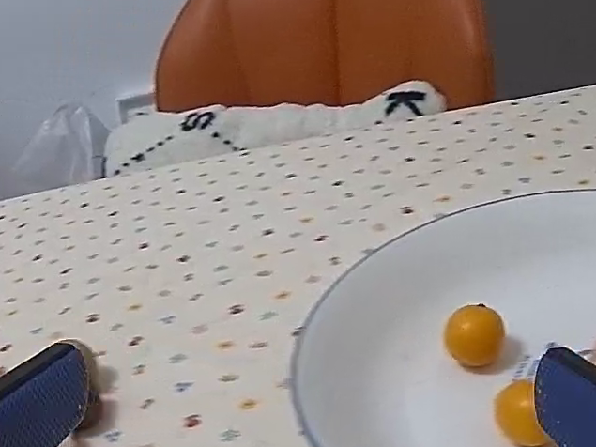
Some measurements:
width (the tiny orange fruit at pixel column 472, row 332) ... 24 mm.
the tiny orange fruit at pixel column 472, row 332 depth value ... 263 mm.
